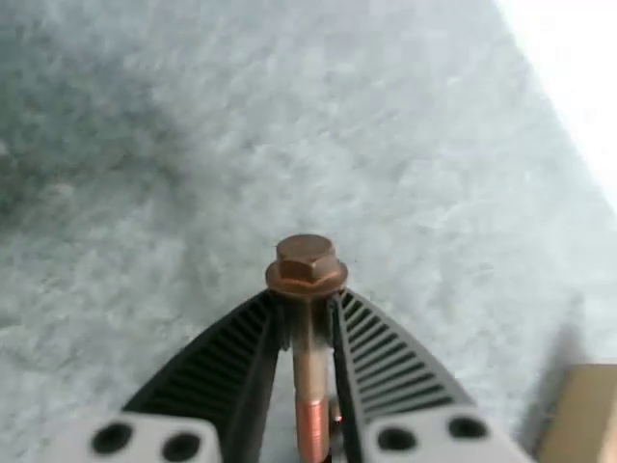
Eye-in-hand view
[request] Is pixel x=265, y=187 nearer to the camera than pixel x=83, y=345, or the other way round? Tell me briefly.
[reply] Pixel x=83, y=345 sits closer.
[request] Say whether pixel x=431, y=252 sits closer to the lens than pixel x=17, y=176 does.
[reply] no
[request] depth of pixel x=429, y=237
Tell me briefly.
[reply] About 260 mm.
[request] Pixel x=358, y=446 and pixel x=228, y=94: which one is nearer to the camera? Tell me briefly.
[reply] Pixel x=358, y=446 sits closer.
